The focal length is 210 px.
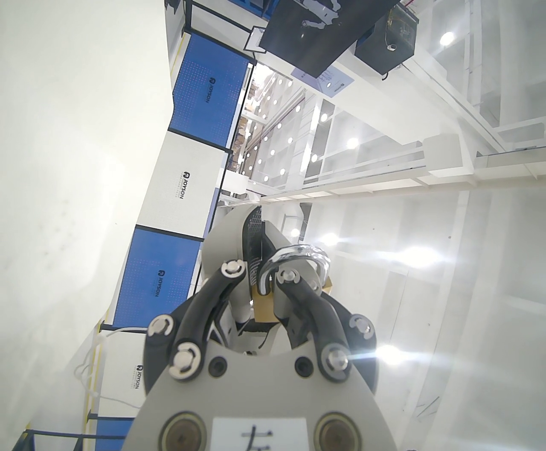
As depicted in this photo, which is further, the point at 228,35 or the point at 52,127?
the point at 228,35

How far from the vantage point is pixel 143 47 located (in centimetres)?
24.9

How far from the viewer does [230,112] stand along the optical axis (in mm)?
2984

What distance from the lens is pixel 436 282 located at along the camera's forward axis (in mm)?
4742

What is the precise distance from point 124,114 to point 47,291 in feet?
0.777

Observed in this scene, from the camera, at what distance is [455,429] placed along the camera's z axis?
3.629 metres

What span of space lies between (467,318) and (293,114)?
11.422 m

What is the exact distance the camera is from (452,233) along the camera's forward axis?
4.666 meters

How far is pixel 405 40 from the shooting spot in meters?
2.407

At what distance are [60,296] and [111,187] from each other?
0.534 feet

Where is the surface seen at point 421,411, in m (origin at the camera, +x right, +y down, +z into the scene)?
(3.628, 4.304, 4.257)

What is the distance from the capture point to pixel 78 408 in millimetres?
2583

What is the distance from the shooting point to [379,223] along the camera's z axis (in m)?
6.314

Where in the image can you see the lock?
[262, 307]

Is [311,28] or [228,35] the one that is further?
[228,35]

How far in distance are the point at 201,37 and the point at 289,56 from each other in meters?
1.468

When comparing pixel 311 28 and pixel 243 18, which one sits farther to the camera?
pixel 243 18

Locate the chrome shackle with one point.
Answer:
[300, 253]

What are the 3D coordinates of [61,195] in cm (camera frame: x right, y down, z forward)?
(-19.9, -2.9, 18.7)
